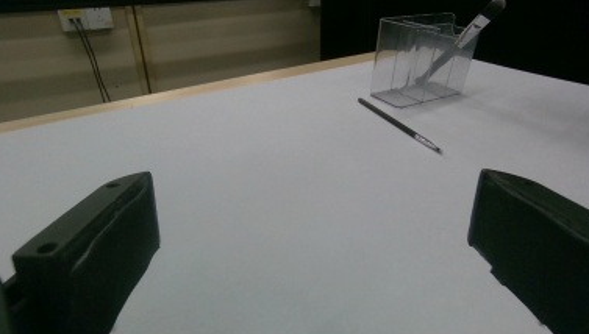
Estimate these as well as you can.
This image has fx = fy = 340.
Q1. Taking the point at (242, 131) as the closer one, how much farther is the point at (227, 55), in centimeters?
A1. Roughly 125.0 centimeters

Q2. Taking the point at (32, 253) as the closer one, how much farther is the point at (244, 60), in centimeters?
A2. Roughly 162.6 centimeters

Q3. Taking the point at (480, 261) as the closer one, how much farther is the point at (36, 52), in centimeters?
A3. Roughly 92.9 centimeters

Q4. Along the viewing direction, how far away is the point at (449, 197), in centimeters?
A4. Roughly 28.6 centimeters

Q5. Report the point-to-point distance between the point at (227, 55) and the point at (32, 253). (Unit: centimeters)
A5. Roughly 168.4 centimeters

